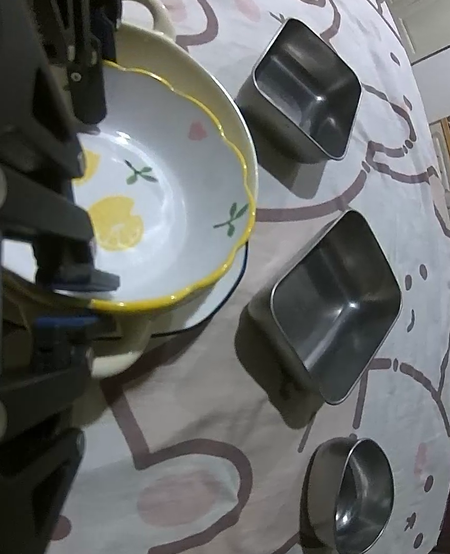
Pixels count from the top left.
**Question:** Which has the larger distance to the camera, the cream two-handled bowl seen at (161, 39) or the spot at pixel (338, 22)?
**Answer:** The spot at pixel (338, 22).

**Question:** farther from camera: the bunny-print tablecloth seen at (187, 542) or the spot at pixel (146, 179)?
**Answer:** The bunny-print tablecloth seen at (187, 542).

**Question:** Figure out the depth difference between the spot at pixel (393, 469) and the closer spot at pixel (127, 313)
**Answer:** About 246 millimetres.

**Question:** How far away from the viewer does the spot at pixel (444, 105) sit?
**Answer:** About 1813 millimetres.

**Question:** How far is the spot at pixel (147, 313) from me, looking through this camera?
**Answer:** About 133 millimetres.

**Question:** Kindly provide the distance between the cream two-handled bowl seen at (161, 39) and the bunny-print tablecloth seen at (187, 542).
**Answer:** About 341 millimetres.

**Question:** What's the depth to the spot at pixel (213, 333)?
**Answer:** About 270 millimetres.

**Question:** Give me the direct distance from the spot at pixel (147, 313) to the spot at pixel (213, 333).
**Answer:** About 141 millimetres.

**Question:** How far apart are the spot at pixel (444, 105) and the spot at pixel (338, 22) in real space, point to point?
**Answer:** About 1856 millimetres.

